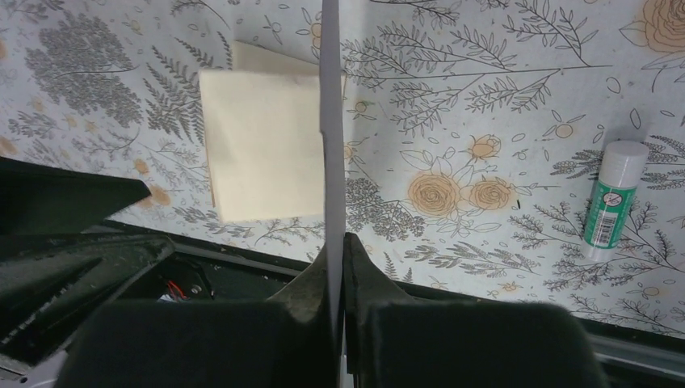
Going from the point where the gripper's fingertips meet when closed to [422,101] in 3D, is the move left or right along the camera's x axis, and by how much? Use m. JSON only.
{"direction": "right", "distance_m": 0.053}

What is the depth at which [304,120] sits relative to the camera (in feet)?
0.784

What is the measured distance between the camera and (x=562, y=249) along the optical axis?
261 mm

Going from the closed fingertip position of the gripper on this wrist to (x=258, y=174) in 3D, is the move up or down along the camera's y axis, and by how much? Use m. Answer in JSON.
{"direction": "up", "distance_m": 0.036}

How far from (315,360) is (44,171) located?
21.4 cm

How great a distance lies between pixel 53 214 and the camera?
0.656 feet

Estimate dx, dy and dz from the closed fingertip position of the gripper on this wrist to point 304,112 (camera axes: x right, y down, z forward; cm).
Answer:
(-2.7, -7.6, 8.8)

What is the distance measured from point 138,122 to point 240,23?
17.2 centimetres

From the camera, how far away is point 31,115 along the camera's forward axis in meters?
0.409

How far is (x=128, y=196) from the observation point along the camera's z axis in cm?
22.2

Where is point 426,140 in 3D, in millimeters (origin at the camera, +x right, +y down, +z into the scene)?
(57, -41, 250)

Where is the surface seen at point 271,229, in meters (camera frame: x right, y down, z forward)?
(-0.078, 0.033, 0.370)

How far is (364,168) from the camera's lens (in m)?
0.283

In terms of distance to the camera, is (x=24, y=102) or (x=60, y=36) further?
(x=24, y=102)

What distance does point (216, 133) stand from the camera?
23.7 centimetres

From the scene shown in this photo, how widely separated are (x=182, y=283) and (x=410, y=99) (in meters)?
0.424

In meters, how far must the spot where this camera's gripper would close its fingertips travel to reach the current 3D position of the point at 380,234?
0.172

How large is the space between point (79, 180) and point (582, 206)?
1.041 feet

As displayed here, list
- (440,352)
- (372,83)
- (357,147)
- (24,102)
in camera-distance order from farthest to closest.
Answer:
(24,102) → (357,147) → (372,83) → (440,352)

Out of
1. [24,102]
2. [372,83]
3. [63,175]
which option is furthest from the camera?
[24,102]

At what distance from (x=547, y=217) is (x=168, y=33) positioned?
322 millimetres

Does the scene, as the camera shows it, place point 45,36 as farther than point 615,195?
Yes

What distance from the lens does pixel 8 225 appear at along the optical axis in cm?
18.9

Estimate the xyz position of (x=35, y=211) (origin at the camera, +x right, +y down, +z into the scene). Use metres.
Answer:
(-0.174, 0.007, 0.193)

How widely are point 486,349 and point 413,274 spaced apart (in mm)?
313

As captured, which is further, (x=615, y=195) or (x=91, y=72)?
(x=91, y=72)

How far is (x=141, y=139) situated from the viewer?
362mm
